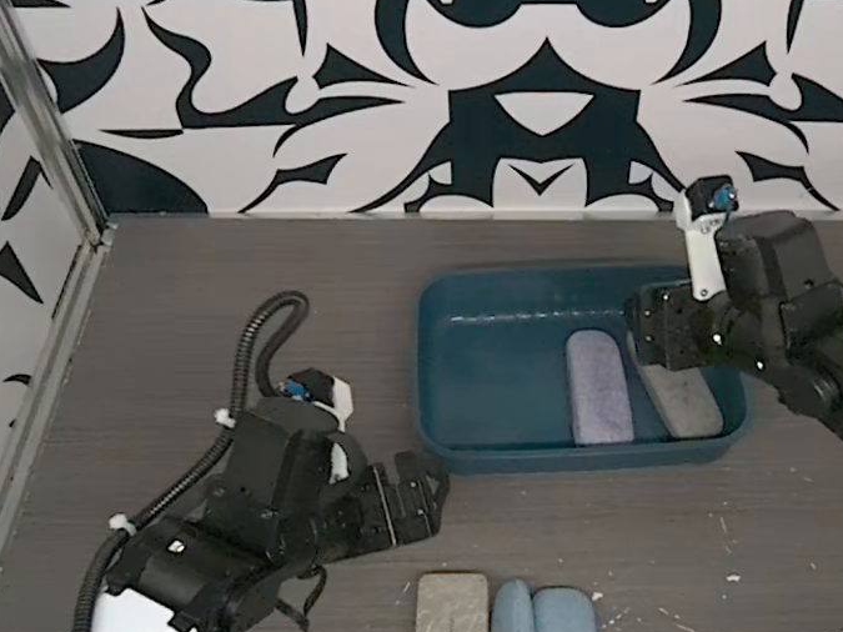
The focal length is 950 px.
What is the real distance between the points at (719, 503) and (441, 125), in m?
0.561
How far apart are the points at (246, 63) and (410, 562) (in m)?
0.596
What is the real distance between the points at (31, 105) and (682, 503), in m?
0.860
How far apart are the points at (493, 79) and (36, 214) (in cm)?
56.8
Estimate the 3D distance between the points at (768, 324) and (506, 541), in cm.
43.2
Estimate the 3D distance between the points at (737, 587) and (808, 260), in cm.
43.2
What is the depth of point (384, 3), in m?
1.040
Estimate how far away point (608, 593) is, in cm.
91.8
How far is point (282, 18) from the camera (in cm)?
105.2
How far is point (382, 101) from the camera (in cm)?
113.3
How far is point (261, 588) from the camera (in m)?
0.575
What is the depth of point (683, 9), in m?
1.047
